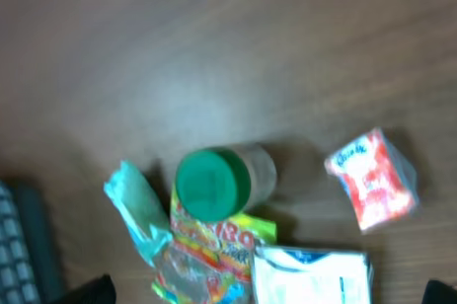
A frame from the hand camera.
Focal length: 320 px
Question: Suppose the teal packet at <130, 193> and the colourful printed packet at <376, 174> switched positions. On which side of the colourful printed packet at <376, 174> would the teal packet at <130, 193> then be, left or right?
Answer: right

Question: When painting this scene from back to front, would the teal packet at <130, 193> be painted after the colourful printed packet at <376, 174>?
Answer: no

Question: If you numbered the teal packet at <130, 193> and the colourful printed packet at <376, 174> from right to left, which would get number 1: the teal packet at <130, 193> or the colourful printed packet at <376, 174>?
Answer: the colourful printed packet

